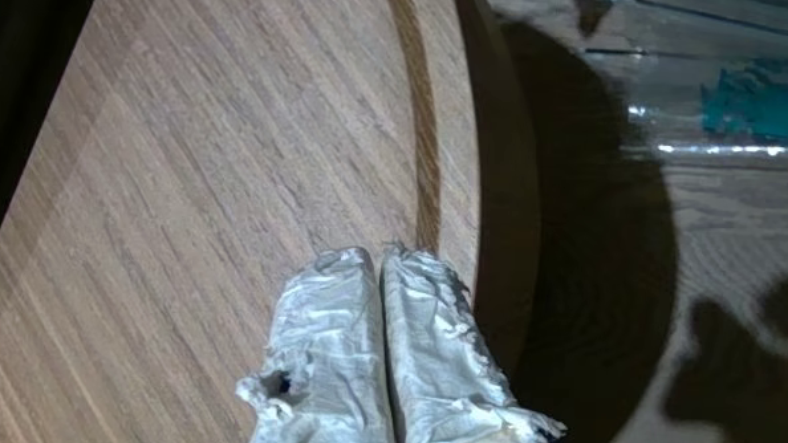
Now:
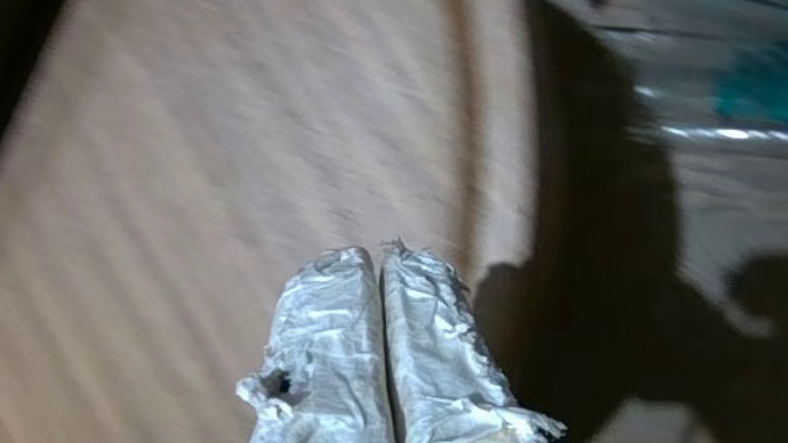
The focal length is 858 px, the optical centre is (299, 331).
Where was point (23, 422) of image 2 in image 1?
[30, 435]
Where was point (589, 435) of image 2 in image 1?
out of view
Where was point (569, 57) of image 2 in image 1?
[548, 82]
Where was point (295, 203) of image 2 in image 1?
[272, 226]
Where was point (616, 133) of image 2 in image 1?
[610, 153]
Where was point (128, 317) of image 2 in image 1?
[124, 335]
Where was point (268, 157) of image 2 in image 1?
[247, 184]
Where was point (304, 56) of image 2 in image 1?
[277, 92]
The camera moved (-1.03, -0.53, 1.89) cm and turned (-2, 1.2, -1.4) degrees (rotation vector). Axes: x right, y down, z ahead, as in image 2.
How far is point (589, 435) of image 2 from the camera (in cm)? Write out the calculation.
Match in image 1: out of view, so can't triangulate
Estimated depth ~ 79.3 cm
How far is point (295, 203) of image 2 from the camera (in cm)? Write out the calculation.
Match in image 1: (272, 226)
Lens distortion: small
Corrected for the turn = (272, 226) rotated by (2, -1.2, 1.4) degrees = (257, 195)
Shift in x = 257 - 295 = -38 px
Pixels from centre = 257 - 299 = -42 px
Depth = (focal length * move right - pixels from centre * move ahead) / shift = (858 * (-1.03) - (-42) * 1.89) / (-38) = (-883.74 - (-79.38)) / (-38) = -804.36 / (-38) = 21.2 cm
